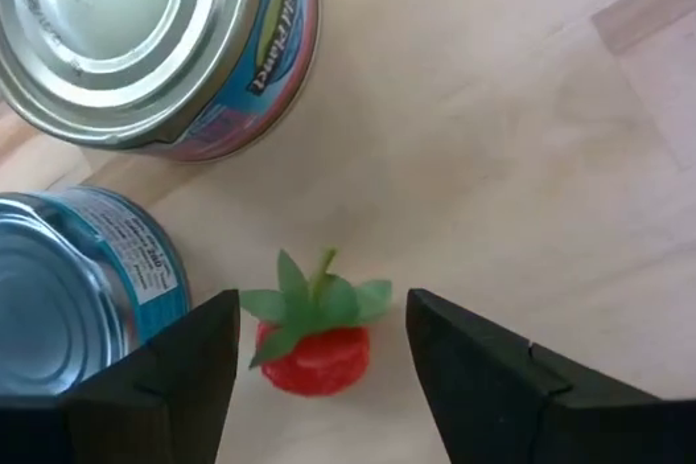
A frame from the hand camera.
Operator: The small red strawberry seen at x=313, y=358: does the gripper go up or down in its camera picture to point straight at it?
Robot: down
Operator: L/R offset to the small red strawberry from the tips? Answer in inches.
Robot: left by 0.1 inches
Operator: How far does the small red strawberry lie from the point of view of this shot? Answer in inches.
Robot: approx. 4.8 inches
